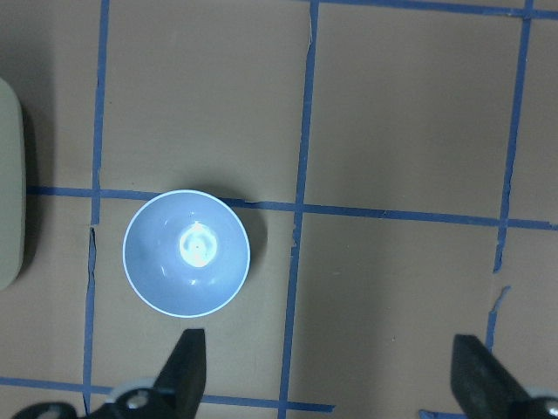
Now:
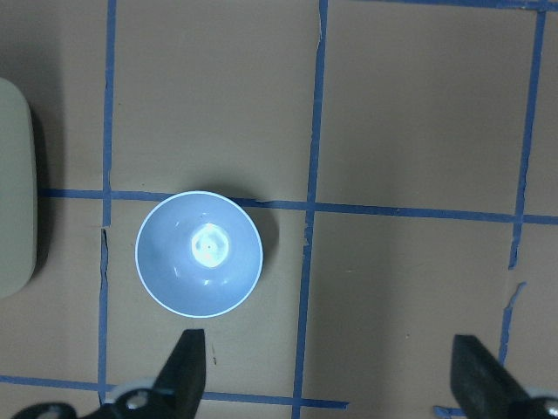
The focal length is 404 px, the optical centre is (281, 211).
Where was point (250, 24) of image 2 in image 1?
[242, 27]
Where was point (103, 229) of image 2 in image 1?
[91, 227]
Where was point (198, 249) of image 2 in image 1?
[186, 249]
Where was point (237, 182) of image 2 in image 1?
[226, 183]
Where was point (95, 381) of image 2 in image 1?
[80, 382]
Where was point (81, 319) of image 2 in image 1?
[67, 318]
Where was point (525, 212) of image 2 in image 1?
[509, 216]
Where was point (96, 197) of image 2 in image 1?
[85, 195]
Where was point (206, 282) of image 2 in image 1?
[193, 282]
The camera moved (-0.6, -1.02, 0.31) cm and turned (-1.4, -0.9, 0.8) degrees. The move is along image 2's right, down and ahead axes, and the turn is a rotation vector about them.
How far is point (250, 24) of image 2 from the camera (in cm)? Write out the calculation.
Same point in image 1: (242, 27)
Lens distortion: small
With the camera's turn undone = (242, 27) rotated by (1.4, 0.9, -0.8) degrees = (245, 16)
Disparity in y = 16 − 24 = -8 px, too small to triangulate
Estimated depth ≈ 45.8 cm
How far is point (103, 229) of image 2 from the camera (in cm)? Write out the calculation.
Same point in image 1: (91, 227)
Lens distortion: small
With the camera's turn undone = (91, 227) rotated by (1.4, 0.9, -0.8) degrees = (99, 220)
Disparity in y = 220 − 229 = -9 px, too small to triangulate
Estimated depth ≈ 48.6 cm
